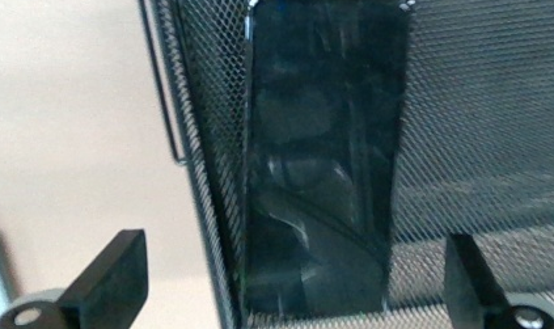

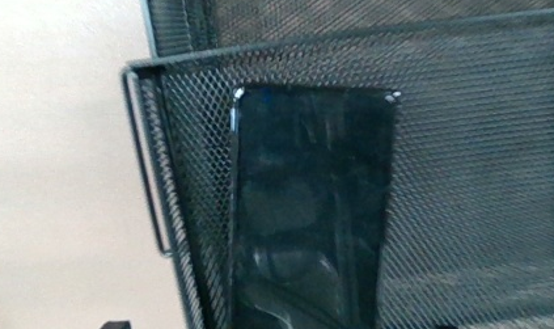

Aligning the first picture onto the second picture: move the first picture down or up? down
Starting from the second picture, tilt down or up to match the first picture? down
